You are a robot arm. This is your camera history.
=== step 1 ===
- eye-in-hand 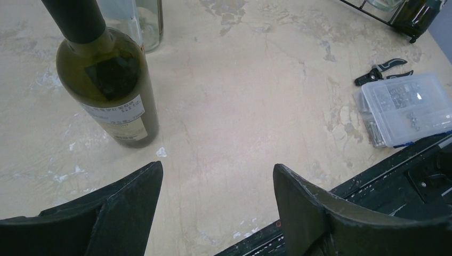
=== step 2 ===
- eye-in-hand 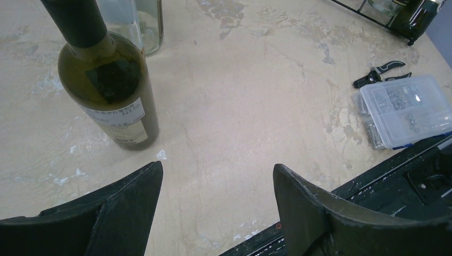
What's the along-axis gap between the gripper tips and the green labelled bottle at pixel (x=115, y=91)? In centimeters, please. approx. 7.5 centimeters
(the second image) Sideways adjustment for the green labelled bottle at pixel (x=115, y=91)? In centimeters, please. 9.0 centimeters left
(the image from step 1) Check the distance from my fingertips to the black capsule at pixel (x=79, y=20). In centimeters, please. approx. 12.4 centimeters
